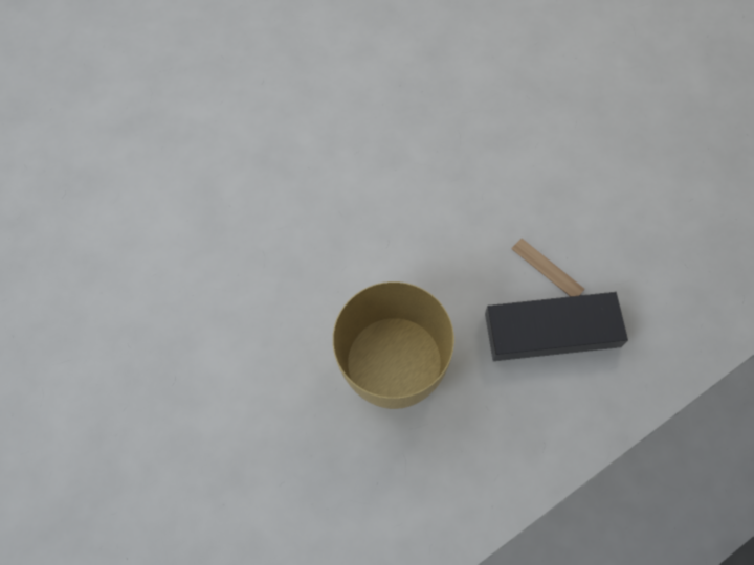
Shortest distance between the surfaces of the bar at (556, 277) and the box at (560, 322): 0.4 centimetres
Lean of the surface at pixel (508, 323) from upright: 90 deg
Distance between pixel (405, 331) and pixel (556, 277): 18.5 centimetres
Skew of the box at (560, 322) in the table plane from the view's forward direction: 89 deg
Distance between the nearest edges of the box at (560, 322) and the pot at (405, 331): 5.2 centimetres
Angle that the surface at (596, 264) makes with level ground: 0 deg
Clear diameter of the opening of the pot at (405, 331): 11.8 centimetres
